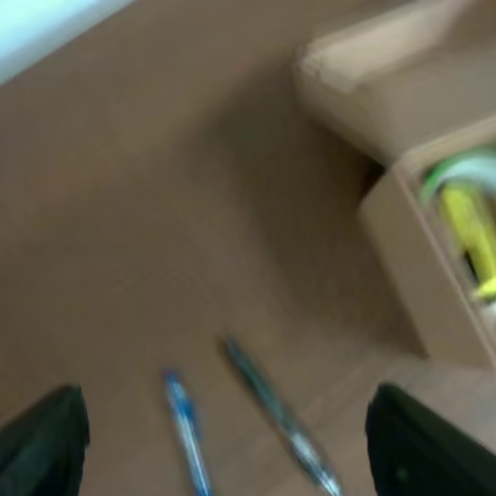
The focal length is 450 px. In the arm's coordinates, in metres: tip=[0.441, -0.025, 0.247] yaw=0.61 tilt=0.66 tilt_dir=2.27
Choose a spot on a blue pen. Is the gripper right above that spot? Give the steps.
Blue pen: at (177, 397)
Spot straight below the gripper: (258, 360)
Offset right in the image ≈ -0.062 m
Offset up in the image ≈ -0.028 m
Image right, in the arm's axes = (cos(yaw), sin(yaw)) = (cos(0.61), sin(0.61)) = (0.820, 0.573)
Image up, in the arm's axes = (-sin(yaw), cos(yaw)) = (-0.573, 0.820)
Move = offset right × image right + offset up × image up = -0.062 × (0.820, 0.573) + (-0.028) × (-0.573, 0.820) = (-0.035, -0.058) m
Goal = tip + move = (0.441, -0.025) + (-0.035, -0.058) = (0.406, -0.083) m
Length of the move = √((-0.035)² + (-0.058)²) = 0.068 m
Lined up (within 0.02 m)? 0.068 ≥ 0.02, so no
